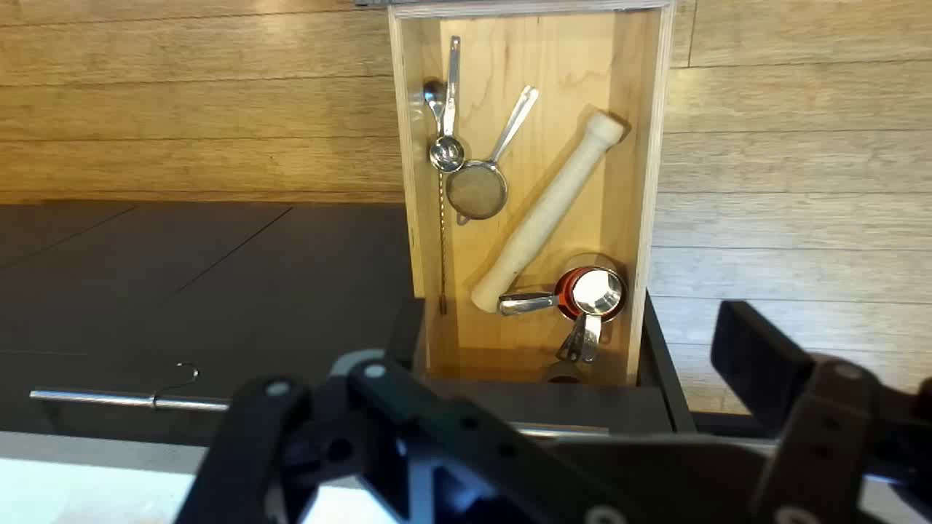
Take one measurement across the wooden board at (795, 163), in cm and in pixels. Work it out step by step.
True size ≈ 12.8 cm
Opposite edges: (795, 132), (795, 192)
Apparent size = 192 − 132 = 60 px
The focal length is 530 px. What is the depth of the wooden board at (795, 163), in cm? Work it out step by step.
Depth = focal length × true size ÷ apparent size = 530 × 12.8 ÷ 60 = 113.1 cm
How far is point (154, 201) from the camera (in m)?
1.515
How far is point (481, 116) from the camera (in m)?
0.624
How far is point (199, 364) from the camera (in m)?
0.723
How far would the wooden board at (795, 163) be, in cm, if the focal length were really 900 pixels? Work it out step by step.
Depth = focal length × true size ÷ apparent size = 900 × 12.8 ÷ 60 = 192.0 cm
